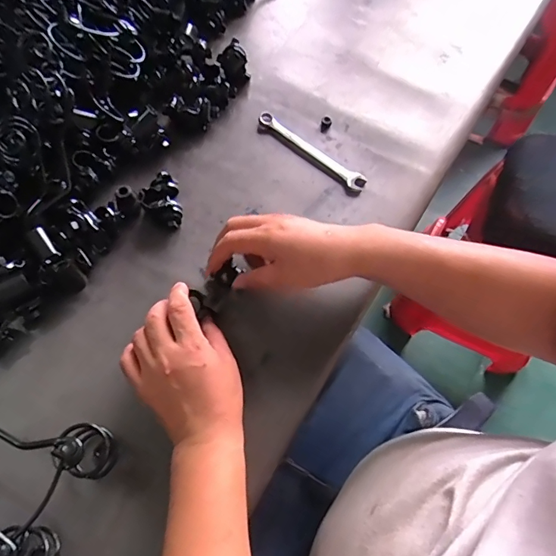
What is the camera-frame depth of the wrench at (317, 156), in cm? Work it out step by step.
Edge pixels: (257, 119), (363, 189)
Real span across the view ≈ 16.2 cm
Span in pixels = sqrt((363 - 257)^2 + (189 - 119)^2) = 127 px
Focal length ≈ 430 px
Distance from the camera = focal length * real span / span in pixels = 430 * 16.2 / 127 = 54.9 cm
